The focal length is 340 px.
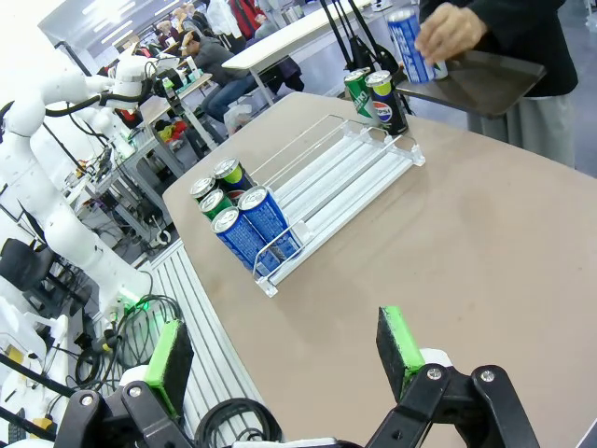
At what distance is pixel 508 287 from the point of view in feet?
1.228

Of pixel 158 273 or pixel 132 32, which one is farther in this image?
pixel 132 32

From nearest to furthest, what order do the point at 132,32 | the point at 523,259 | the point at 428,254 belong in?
the point at 523,259 → the point at 428,254 → the point at 132,32

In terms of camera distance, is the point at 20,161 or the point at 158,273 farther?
the point at 158,273

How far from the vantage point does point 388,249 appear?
510 millimetres

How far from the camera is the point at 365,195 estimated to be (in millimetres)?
606

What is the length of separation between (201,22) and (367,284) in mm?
4303

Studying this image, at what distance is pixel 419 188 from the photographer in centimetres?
56.3

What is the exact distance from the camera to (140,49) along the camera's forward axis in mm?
3135

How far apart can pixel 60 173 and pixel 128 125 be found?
111.7 cm

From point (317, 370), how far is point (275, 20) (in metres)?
4.530

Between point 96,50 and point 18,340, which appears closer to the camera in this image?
point 18,340

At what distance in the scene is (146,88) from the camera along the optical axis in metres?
0.894

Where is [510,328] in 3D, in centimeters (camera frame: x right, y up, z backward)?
(25.4, -11.4, -34.2)

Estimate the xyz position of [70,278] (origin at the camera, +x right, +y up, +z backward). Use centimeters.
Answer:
(-243.9, -48.6, -302.6)

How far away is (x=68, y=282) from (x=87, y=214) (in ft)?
2.625

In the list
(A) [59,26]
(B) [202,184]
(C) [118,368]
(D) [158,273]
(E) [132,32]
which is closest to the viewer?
(B) [202,184]

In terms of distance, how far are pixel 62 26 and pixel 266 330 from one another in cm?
518.4

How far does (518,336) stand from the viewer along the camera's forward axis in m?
0.331

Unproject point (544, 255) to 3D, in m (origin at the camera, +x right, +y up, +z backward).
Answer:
(0.330, -0.030, -0.374)

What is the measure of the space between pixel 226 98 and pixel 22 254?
7.693 feet

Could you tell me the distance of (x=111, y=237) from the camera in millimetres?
3014

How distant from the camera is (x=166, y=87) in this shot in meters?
0.814
